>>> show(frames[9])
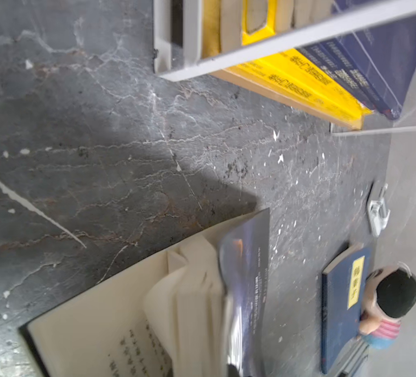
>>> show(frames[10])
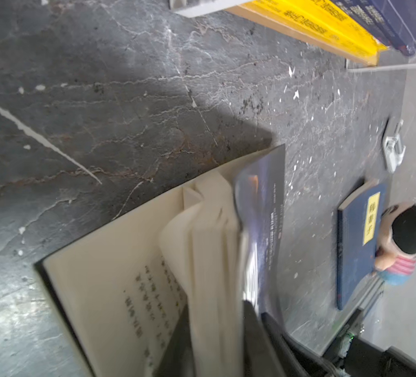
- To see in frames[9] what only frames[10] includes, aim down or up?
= down
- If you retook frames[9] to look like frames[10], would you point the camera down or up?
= down
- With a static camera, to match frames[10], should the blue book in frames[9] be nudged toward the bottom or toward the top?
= toward the top
